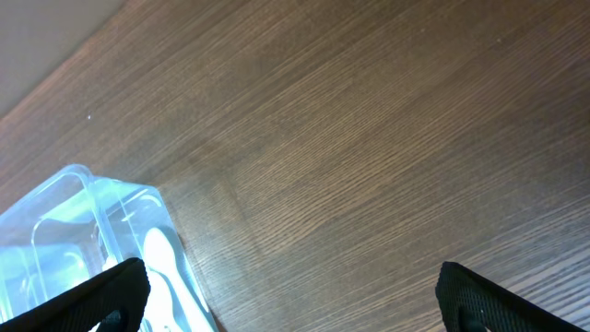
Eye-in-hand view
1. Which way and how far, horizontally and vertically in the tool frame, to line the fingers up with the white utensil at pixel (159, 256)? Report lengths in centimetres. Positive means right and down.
(-14.7, 15.6)
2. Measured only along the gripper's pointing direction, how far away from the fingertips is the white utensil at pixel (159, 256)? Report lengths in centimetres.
18.2
